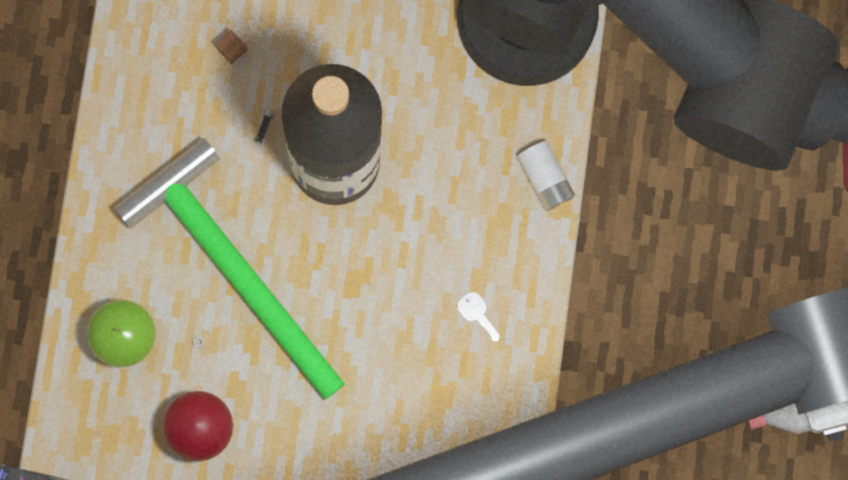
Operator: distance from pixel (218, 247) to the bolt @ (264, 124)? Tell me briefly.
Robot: They're about 0.13 m apart.
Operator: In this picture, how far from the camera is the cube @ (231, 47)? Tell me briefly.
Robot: It's 2.03 m away.
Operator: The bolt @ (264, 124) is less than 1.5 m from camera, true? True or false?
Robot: False.
